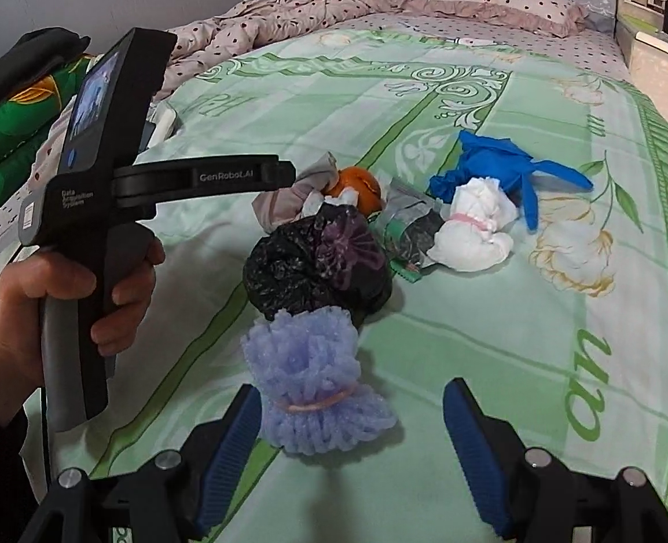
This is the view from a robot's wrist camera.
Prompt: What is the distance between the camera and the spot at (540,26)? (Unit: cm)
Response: 96.3 cm

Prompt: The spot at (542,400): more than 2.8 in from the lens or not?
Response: yes

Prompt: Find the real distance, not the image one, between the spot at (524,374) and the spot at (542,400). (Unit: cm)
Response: 1.8 cm

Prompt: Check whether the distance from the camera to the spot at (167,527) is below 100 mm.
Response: yes

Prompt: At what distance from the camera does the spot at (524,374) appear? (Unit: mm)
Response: 164 mm

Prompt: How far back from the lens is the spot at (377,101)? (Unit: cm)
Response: 46.3 cm

